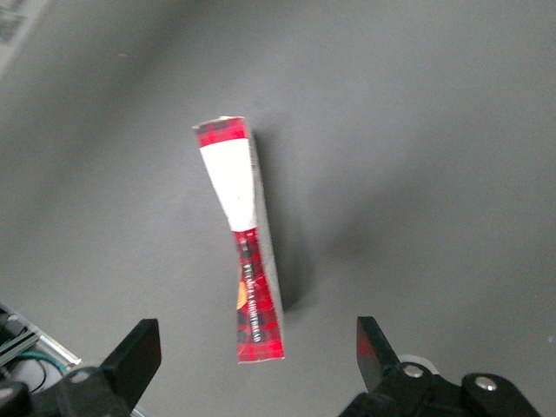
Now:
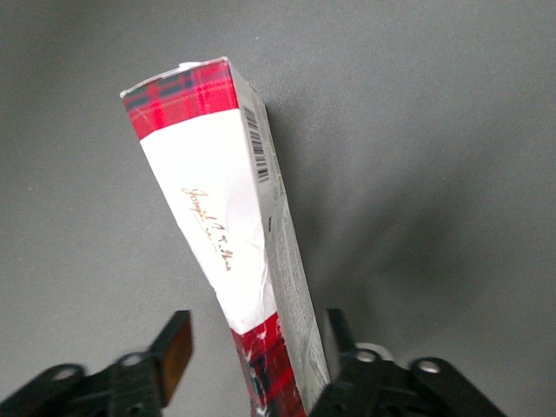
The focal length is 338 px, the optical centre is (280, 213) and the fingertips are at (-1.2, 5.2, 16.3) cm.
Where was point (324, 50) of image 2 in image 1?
[288, 104]
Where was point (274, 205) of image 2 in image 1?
[257, 184]
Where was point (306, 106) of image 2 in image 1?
[275, 133]
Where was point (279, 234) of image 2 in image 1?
[258, 200]
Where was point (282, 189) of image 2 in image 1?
[260, 178]
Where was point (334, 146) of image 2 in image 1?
[290, 157]
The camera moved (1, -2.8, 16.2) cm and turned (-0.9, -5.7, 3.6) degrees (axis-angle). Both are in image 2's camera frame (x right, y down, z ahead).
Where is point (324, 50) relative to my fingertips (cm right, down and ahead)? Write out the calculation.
Same point in image 1: (288, 104)
Lens distortion: small
Corrected for the turn = (288, 104) rotated by (0.9, 5.7, -3.6) degrees = (315, 96)
Shift in y = 96 - 50 = 46 px
Pixels from centre = 96 - 213 = -117 px
Depth = (focal length * move down - pixels from centre * move ahead) / shift = (338 * (-2.8) - (-117) * 16.2) / 46 = (-946.4 - (-1895.4)) / 46 = 949 / 46 = 20.6 cm
Right of the camera = (x - centre x) * depth / focal length = (324 - 280) * 20.6 / 338 = 2.7 cm
Down from the camera = (y - centre y) * depth / focal length = (50 - 213) * 20.6 / 338 = -9.9 cm
From the fingertips = (right, down, depth) - fingertips = (2.7, -9.9, 20.6) - (-1.2, 5.2, 16.3) = (3.9, -15.1, 4.3) cm
Is that point where the fingertips would close? no
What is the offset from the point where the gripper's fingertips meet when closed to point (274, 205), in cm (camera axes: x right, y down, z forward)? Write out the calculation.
Same point in image 1: (257, 184)
Lens distortion: small
Corrected for the turn = (257, 184) rotated by (0.9, 5.7, -3.6) degrees = (289, 179)
Shift in y = 179 - 205 = -26 px
Pixels from centre = 179 - 213 = -34 px
Depth = (focal length * move down - pixels from centre * move ahead) / shift = (338 * (-2.8) - (-34) * 16.2) / (-26) = (-946.4 - (-550.8)) / (-26) = -395.6 / (-26) = 15.2 cm
Right of the camera = (x - centre x) * depth / focal length = (274 - 280) * 15.2 / 338 = -0.3 cm
Down from the camera = (y - centre y) * depth / focal length = (205 - 213) * 15.2 / 338 = -0.4 cm
From the fingertips = (right, down, depth) - fingertips = (-0.3, -0.4, 15.2) - (-1.2, 5.2, 16.3) = (0.9, -5.6, -1.1) cm
Is that point where the fingertips would close? no
